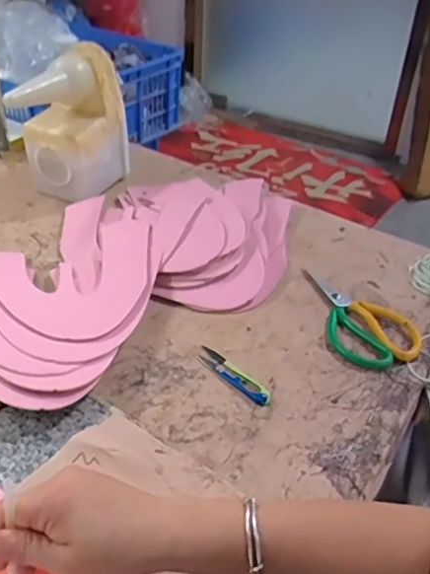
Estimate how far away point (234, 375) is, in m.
0.622
